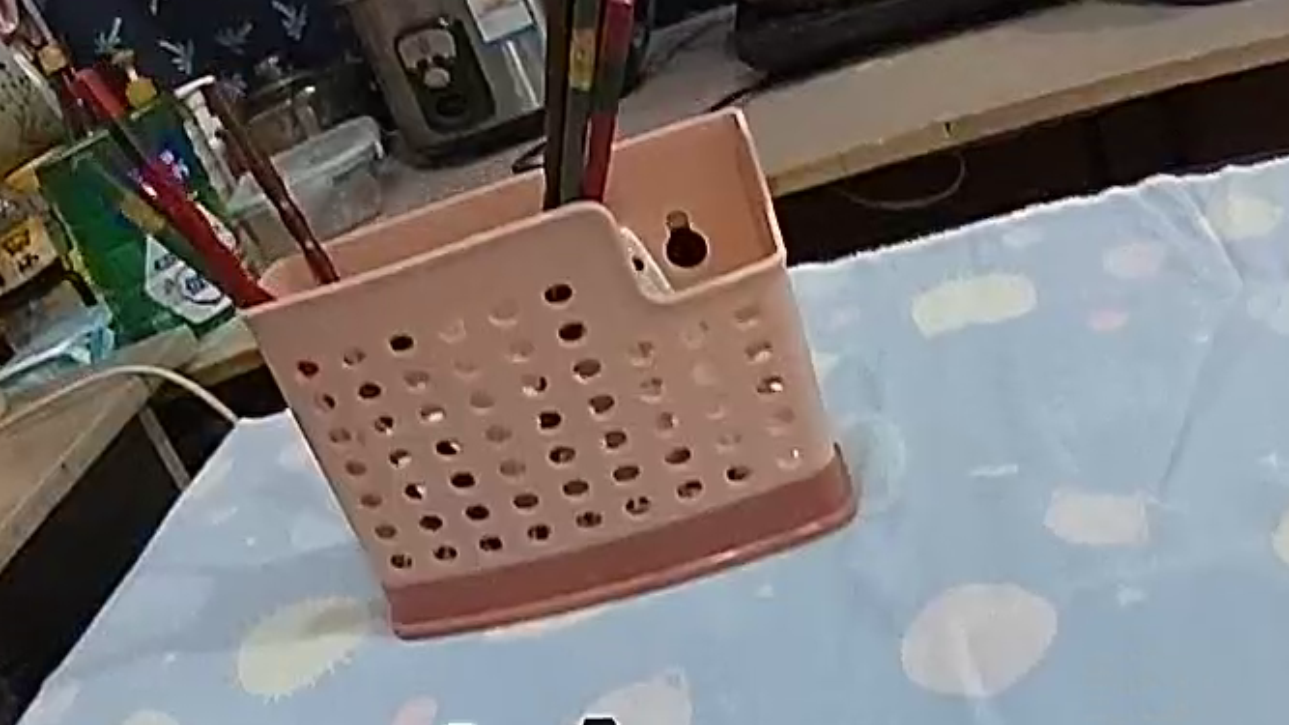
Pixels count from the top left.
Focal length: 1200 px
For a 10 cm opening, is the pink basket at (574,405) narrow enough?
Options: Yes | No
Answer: No
